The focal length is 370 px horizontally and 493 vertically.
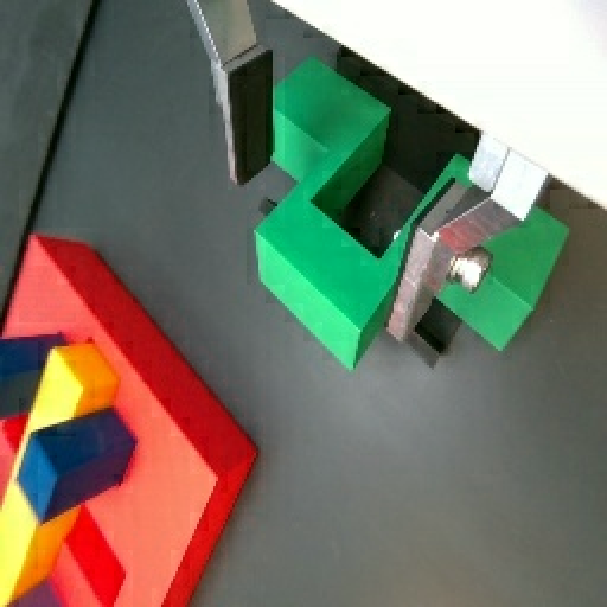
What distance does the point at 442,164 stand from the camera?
205mm

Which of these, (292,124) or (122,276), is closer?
(292,124)

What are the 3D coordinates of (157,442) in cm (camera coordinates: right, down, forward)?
(-9.5, 7.0, 25.2)

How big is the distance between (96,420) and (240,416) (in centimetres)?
10.1

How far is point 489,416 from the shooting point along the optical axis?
21.5 centimetres

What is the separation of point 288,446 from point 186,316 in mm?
118

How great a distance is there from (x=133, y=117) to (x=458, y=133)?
0.281 metres

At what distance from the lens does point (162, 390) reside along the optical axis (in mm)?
263

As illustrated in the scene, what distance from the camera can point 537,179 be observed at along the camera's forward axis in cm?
8.6

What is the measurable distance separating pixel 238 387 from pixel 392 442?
0.390 ft

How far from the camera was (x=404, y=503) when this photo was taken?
0.772ft

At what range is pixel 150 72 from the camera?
1.076 ft

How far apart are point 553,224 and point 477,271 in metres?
0.092

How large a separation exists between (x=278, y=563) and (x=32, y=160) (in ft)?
1.234

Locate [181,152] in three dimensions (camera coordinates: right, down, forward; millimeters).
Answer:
(-97, -97, 313)

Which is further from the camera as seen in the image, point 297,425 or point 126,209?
point 126,209

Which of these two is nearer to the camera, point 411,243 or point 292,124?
point 411,243

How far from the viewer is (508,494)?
0.692 ft

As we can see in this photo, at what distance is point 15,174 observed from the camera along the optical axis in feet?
1.230

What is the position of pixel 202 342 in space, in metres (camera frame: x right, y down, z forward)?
(-0.076, 0.022, 0.302)

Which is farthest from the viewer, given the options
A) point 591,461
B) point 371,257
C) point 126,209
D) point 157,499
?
point 126,209

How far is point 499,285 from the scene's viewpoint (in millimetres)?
163

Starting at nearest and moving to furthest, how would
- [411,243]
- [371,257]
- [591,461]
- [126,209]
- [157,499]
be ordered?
[411,243], [371,257], [591,461], [157,499], [126,209]
